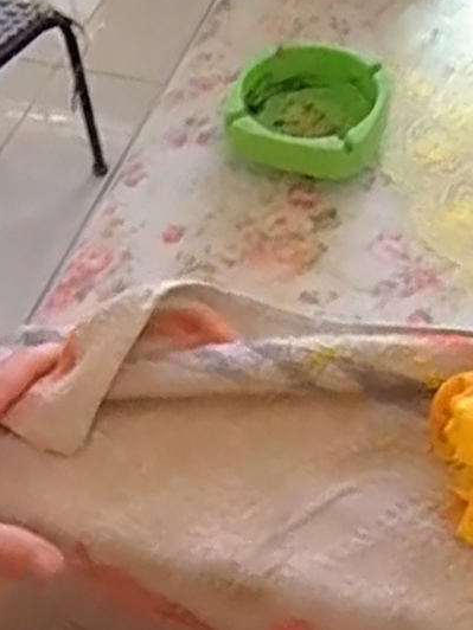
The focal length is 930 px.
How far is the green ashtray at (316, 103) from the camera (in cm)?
57.1
